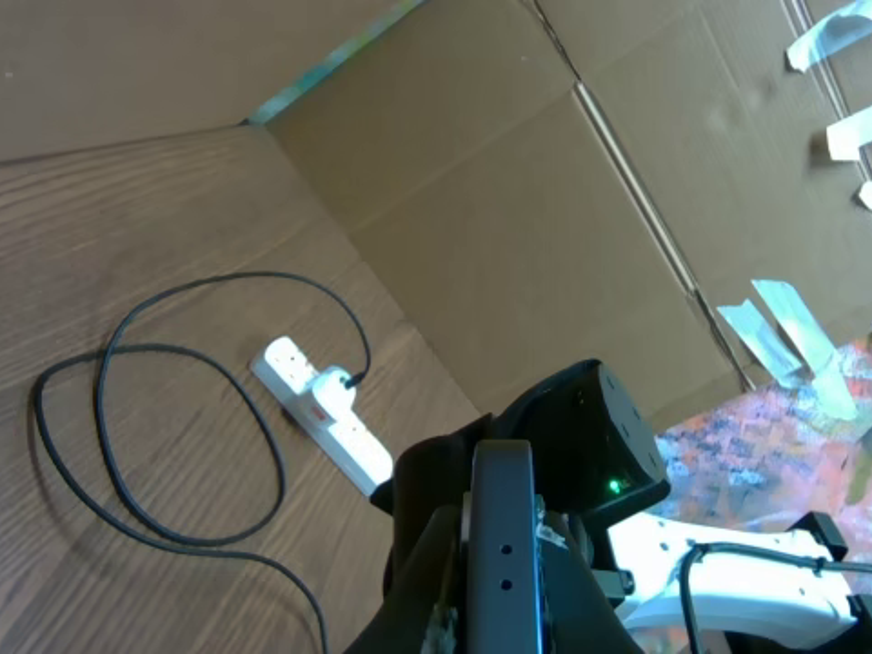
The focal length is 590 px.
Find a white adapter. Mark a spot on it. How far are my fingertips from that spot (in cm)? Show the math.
Where the fingertips would meet: pixel (502, 536), depth ≈ 9.5 cm
White adapter: pixel (315, 396), depth ≈ 61.4 cm
Forward = object depth − fingertip depth = 61.4 − 9.5 = 51.9 cm
Right of the fingertips ≈ -20.0 cm
Down from the fingertips ≈ 3.8 cm
Total distance = √(forward² + right² + down²) = √(51.9² + (-20.0)² + 3.8²) = 55.7 cm
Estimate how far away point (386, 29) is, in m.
0.85
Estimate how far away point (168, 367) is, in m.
0.53
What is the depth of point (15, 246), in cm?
45.7
